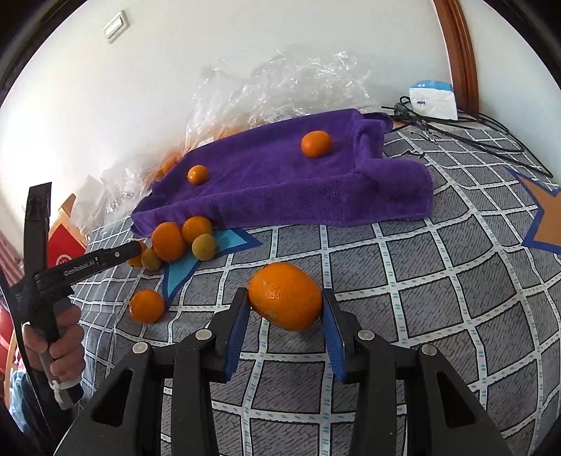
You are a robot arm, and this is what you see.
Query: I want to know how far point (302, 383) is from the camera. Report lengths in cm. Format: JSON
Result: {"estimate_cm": 9.8}
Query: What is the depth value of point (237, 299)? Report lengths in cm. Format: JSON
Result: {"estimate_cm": 10.0}
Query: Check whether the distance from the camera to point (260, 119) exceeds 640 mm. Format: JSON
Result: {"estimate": false}
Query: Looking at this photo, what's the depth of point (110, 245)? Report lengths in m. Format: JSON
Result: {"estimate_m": 0.320}
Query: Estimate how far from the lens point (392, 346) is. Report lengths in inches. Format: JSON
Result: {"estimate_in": 2.7}
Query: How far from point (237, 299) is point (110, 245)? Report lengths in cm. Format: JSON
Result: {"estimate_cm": 38.5}
